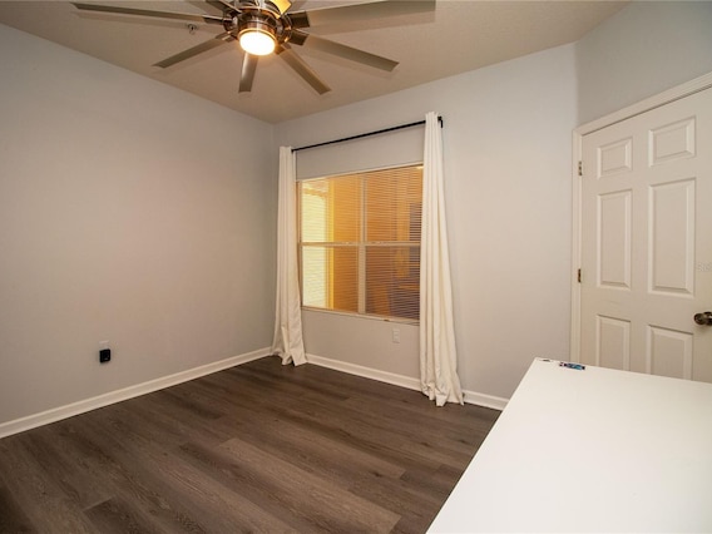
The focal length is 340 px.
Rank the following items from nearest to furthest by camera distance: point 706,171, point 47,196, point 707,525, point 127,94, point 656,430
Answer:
point 707,525, point 656,430, point 706,171, point 47,196, point 127,94

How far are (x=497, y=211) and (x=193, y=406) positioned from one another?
2.99 meters

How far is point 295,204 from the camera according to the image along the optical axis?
4020 mm

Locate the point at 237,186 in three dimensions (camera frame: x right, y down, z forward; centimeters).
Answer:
(-134, -91, 381)

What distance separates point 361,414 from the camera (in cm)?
275

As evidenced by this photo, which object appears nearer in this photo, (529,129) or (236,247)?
(529,129)

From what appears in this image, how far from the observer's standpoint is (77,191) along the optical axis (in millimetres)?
2579

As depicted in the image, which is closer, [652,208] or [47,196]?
[652,208]

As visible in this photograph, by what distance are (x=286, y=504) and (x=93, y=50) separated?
342 centimetres

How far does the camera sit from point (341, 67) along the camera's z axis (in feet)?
9.31

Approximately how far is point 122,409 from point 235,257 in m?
1.76

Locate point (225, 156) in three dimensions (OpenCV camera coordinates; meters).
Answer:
(-1.43, -1.20, 3.67)

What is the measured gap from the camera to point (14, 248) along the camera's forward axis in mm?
2293

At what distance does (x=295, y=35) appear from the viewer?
159 cm

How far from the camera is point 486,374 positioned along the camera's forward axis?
2.97m

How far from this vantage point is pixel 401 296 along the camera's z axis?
11.1 feet

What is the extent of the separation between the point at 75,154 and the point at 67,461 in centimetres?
217

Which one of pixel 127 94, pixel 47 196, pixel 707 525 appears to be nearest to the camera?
pixel 707 525

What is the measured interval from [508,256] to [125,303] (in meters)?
3.25

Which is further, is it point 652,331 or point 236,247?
point 236,247

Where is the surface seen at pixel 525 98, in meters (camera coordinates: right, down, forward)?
(1.32, -1.32, 2.76)

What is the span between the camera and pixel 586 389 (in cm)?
137

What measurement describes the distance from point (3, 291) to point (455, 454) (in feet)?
10.6
